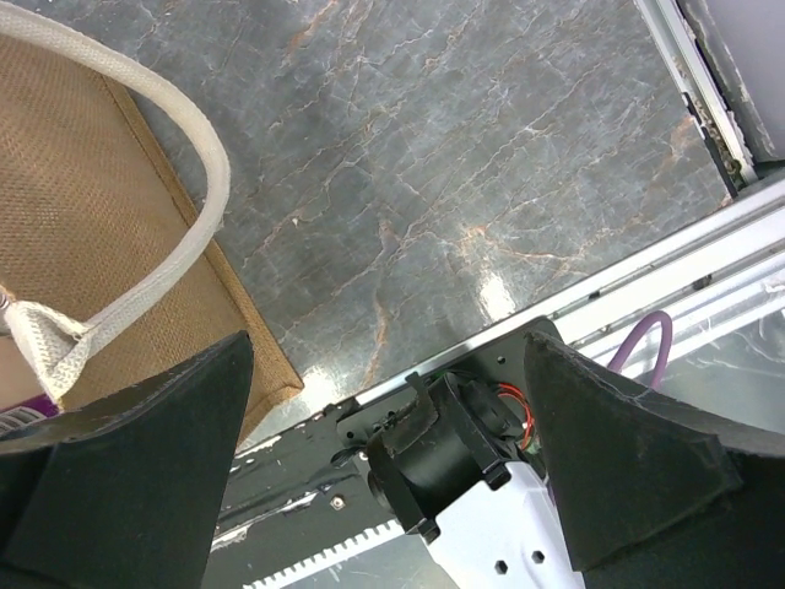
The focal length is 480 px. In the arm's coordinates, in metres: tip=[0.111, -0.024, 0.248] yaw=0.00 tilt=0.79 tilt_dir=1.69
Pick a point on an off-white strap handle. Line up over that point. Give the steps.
Off-white strap handle: pixel (55, 342)
Spot straight below the gripper: (424, 286)
Gap right in the picture ≈ -0.121 m
Gap up in the picture ≈ -0.001 m
Picture right, in the arm's axes = (cos(yaw), sin(yaw)) = (cos(0.00), sin(0.00)) = (1.000, 0.000)
Picture up, in the arm's axes = (-sin(yaw), cos(yaw)) = (0.000, 1.000)
Move = gap right · picture right + gap up · picture up = -0.121 · (1.000, 0.000) + (-0.001) · (0.000, 1.000) = (-0.121, -0.001) m
New position = tip + move = (0.111, -0.024) + (-0.121, -0.001) = (-0.010, -0.025) m
Length of the move = √((-0.121)² + (-0.001)²) = 0.121 m
Lined up before the move (within 0.02 m)? 0.121 ≥ 0.02, so no
